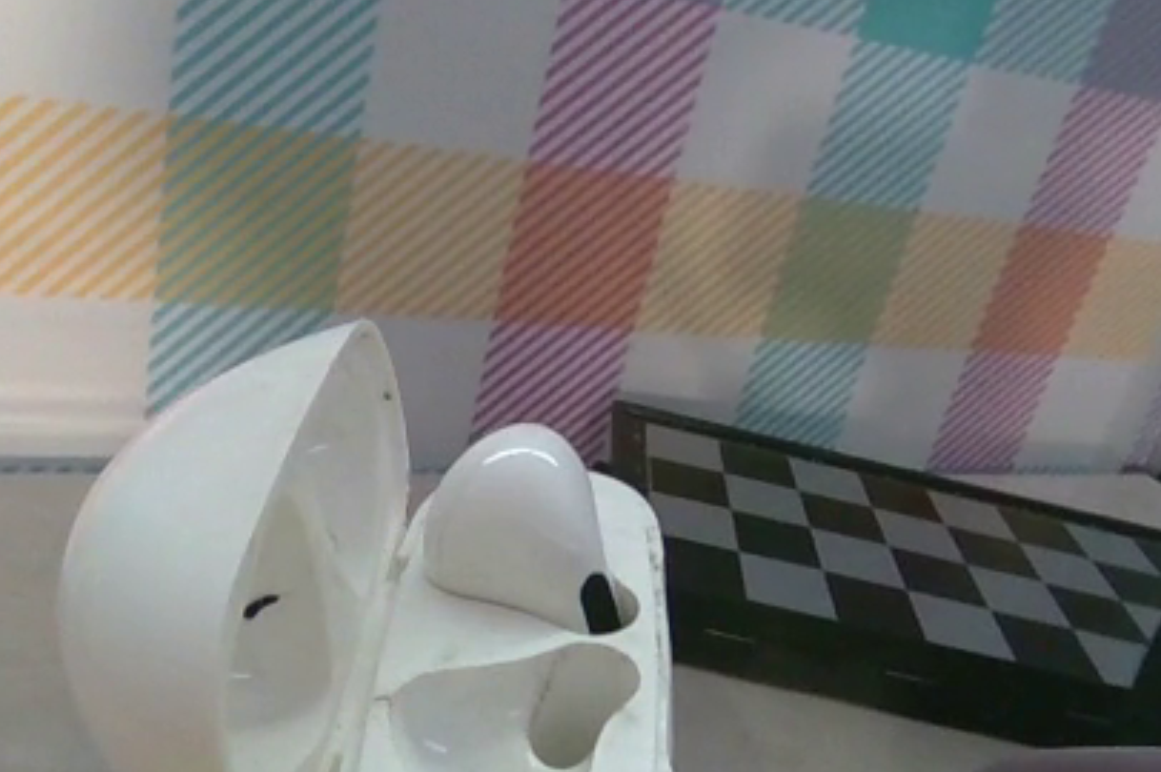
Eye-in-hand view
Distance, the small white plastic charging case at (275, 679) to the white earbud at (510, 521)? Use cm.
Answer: 2.0 cm.
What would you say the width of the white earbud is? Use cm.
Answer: 1.3 cm.
